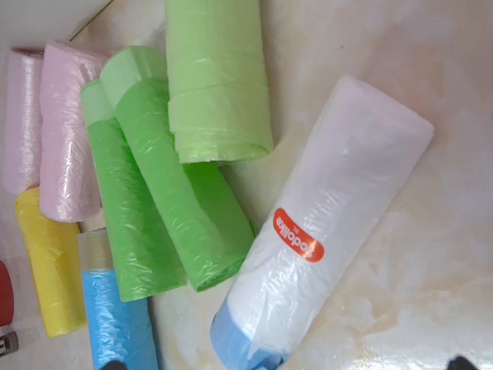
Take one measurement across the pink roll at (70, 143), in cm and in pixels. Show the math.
Physical span ≈ 13.2 cm
Opposite edges: (67, 221), (74, 48)
Span in pixels = √((74 - 67)² + (221 - 48)²) = 173 px
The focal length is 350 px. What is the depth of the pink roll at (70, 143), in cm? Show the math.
Depth = focal length × physical span / span in pixels = 350 × 13.2 / 173 = 26.7 cm
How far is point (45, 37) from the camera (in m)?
0.31
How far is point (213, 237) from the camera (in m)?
0.19
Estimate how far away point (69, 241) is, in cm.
33.3
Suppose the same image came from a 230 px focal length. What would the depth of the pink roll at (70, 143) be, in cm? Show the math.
Depth = focal length × physical span / span in pixels = 230 × 13.2 / 173 = 17.5 cm
